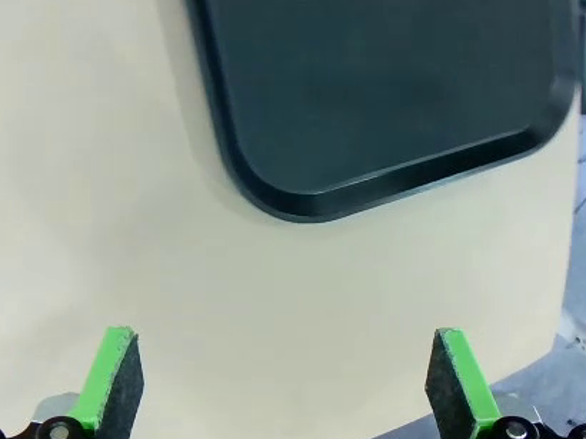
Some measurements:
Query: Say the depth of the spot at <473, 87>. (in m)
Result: around 0.315m
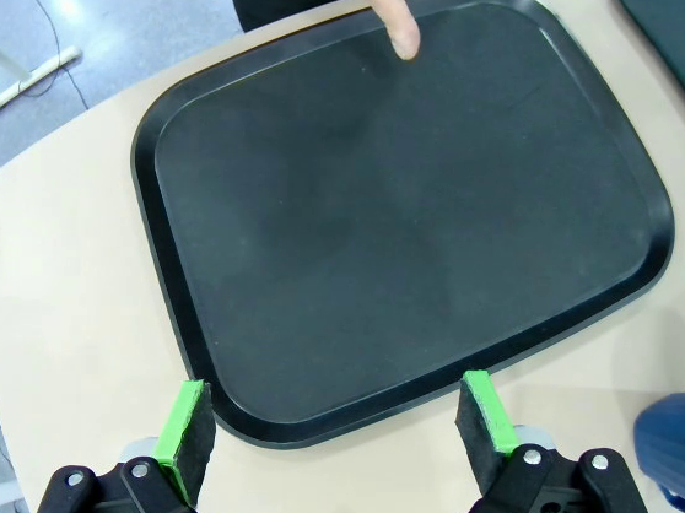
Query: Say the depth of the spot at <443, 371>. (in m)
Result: around 0.253m
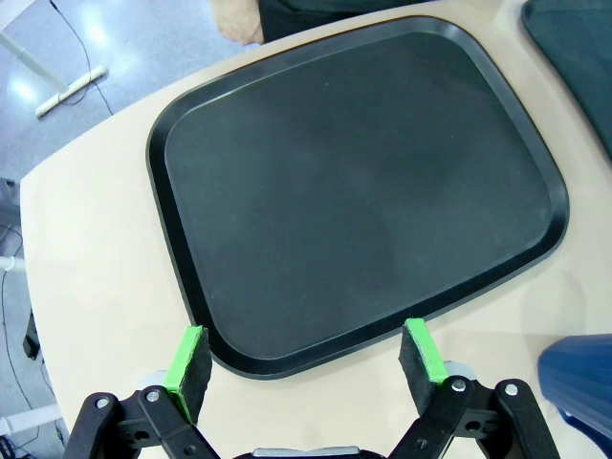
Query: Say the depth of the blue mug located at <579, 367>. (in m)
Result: around 0.178m
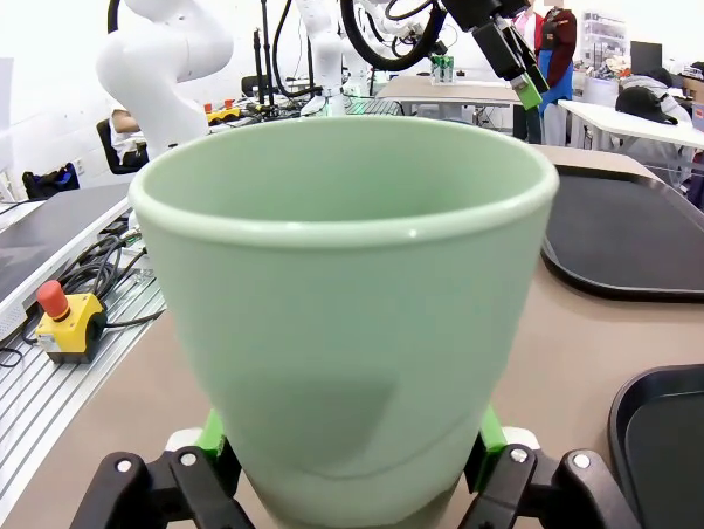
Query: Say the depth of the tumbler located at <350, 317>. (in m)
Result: around 0.056m
